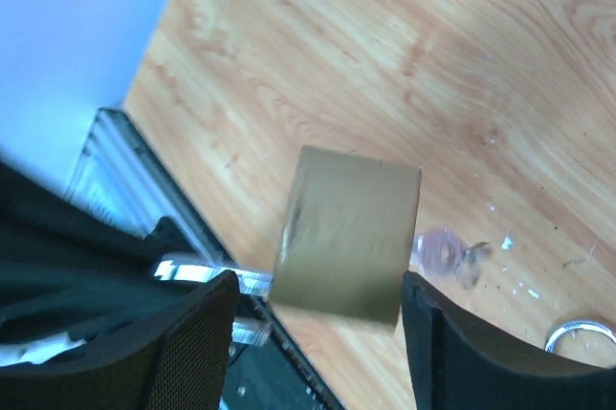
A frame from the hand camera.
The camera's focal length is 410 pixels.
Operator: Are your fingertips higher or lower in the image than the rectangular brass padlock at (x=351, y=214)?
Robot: lower
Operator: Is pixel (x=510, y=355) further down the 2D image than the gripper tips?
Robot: yes
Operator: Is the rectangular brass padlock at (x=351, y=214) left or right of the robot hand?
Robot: right
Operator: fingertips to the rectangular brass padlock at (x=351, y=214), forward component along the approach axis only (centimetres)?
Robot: 2.5 centimetres
